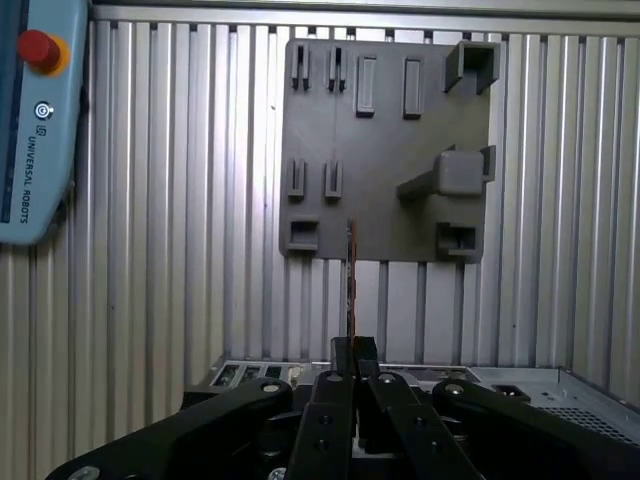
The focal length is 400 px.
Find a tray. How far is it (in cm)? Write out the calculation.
Pixel: (385, 150)
Endpoints: (387, 261), (392, 42)
Apparent size = √((392 − 387)² + (261 − 42)²) = 219 px
Actual size ≈ 21.6 cm
Distance from the camera = focal length × actual size / apparent size = 400 × 21.6 / 219 = 39.5 cm
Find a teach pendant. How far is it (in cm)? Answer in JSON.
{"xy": [35, 120], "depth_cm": 35.1}
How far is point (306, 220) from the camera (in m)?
0.356
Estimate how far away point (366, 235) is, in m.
0.396
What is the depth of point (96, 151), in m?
0.393
